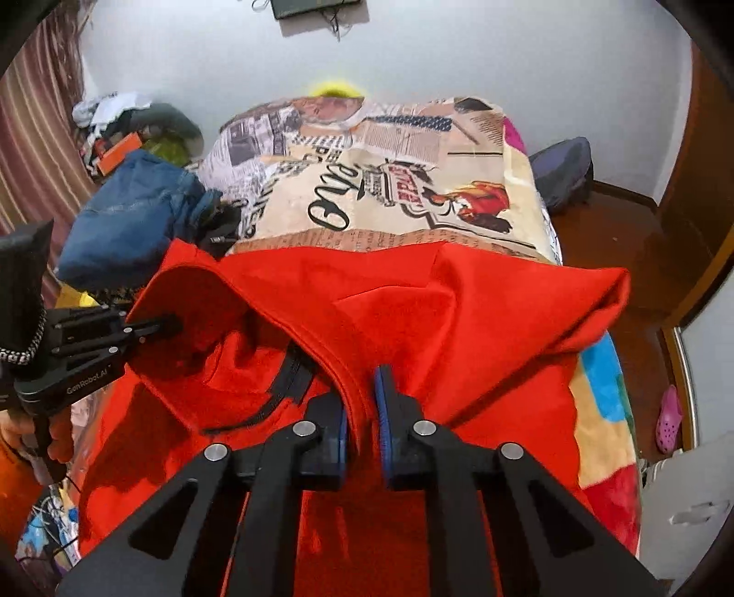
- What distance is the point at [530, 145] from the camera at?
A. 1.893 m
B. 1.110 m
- B
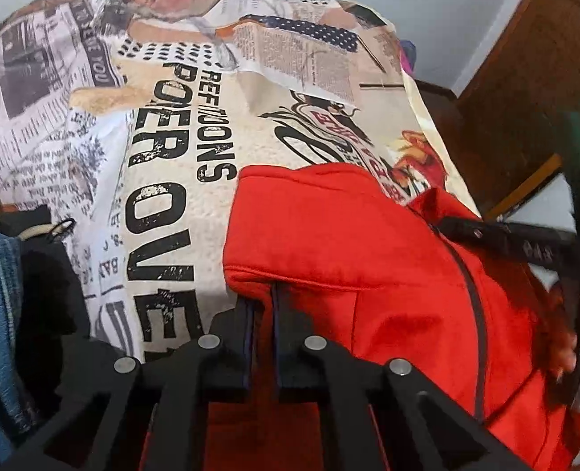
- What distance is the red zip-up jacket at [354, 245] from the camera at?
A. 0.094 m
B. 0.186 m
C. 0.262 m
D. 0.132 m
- D
